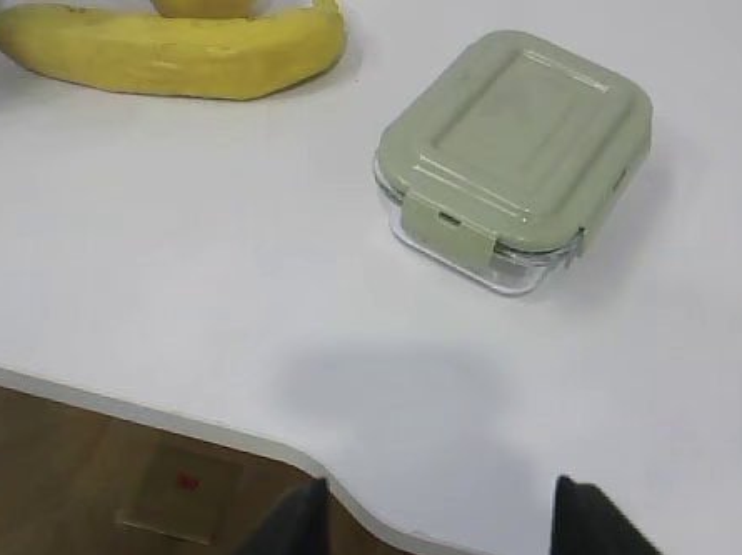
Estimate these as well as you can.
The lunch box measures 109 mm across.
The estimated depth of the lunch box from the camera is 383 mm.
